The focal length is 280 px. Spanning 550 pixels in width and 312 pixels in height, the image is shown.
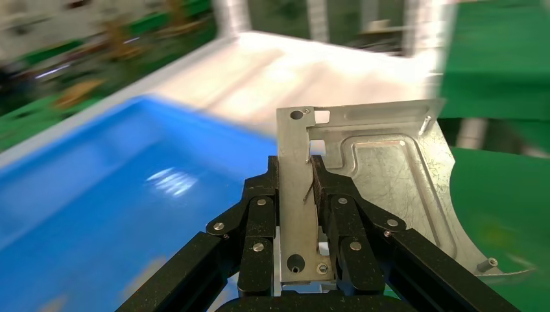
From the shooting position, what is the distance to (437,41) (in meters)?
0.676

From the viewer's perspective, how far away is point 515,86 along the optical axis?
57.09 inches

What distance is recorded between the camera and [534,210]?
0.643 m

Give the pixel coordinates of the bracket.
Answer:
(376, 176)

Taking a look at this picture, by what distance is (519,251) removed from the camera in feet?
1.898
